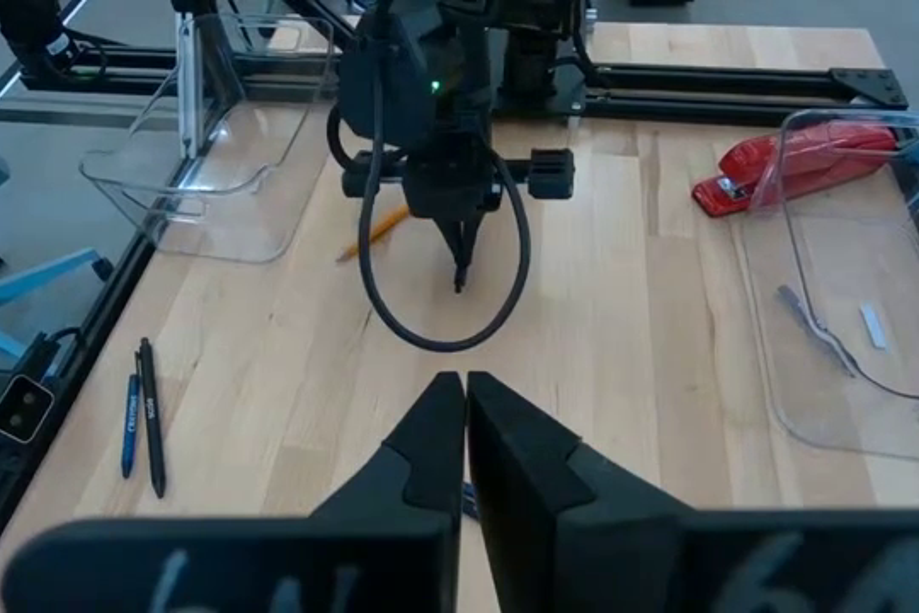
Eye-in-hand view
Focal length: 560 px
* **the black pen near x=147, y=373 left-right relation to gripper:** left
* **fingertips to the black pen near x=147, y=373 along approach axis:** 12.5in
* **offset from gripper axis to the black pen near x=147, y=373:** left by 9.5in; down by 6.4in
